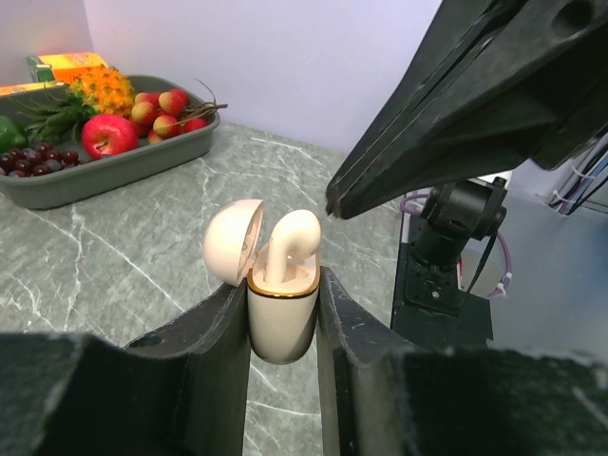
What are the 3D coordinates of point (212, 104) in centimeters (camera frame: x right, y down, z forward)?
(-15.8, -22.0, 64.9)

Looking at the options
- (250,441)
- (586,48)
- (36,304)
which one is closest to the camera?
(586,48)

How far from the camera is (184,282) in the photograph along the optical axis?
44.4 centimetres

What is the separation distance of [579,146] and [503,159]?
0.95 inches

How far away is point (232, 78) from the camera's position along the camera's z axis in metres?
0.752

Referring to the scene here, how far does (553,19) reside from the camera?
0.089 metres

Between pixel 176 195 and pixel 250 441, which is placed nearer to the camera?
pixel 250 441

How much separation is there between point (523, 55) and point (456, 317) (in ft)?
1.390

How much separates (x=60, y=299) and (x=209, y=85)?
0.537m

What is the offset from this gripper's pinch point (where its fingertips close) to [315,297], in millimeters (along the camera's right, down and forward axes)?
(10, 3, -36)

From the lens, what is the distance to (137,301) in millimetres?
415

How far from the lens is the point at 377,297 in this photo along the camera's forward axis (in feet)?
1.552

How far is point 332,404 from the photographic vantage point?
0.241 feet

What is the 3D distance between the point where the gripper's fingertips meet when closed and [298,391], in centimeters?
25.9

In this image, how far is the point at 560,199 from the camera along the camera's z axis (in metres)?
0.695

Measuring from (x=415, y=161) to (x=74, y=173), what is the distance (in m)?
0.487

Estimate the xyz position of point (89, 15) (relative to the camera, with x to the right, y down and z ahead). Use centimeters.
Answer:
(-43.7, -44.0, 75.4)

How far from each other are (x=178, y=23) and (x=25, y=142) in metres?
0.365

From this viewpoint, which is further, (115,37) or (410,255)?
(115,37)

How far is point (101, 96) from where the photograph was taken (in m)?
0.598

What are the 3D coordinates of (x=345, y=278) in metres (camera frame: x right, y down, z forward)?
(0.056, 0.064, 0.490)

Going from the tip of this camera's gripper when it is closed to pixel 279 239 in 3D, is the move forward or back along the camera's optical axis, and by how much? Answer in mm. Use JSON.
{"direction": "back", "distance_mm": 36}

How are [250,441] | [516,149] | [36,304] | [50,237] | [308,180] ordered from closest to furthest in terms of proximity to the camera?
[516,149] < [250,441] < [36,304] < [50,237] < [308,180]

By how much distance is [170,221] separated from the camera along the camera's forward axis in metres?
0.517

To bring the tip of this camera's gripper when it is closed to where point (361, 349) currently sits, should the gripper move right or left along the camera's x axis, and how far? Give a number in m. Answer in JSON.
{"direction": "right", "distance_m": 0.017}

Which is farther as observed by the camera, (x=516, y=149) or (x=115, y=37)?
(x=115, y=37)

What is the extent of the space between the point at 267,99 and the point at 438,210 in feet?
1.524
